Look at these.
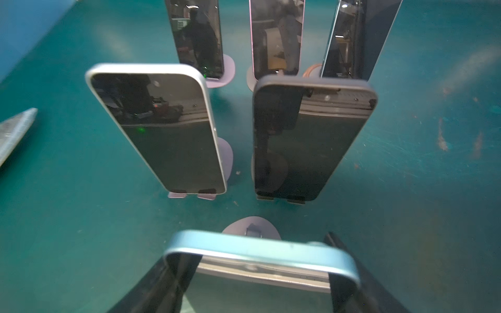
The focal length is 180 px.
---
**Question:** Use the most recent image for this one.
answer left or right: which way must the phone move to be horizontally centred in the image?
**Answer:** Right

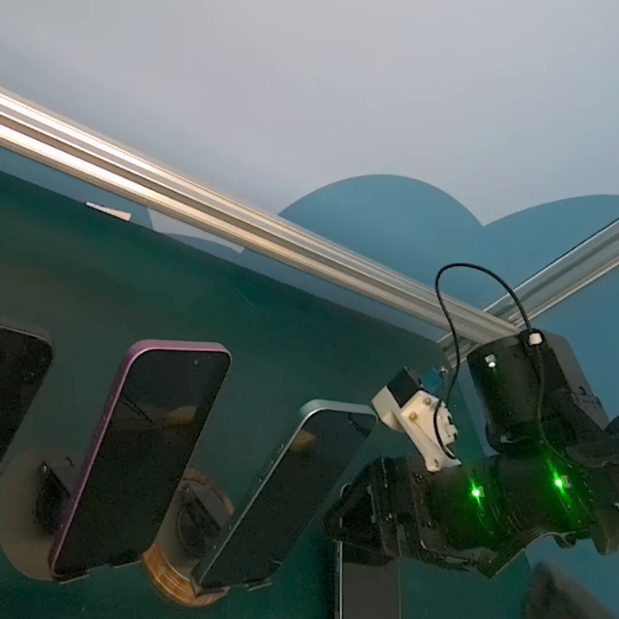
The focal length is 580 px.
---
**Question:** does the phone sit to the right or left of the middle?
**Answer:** Left

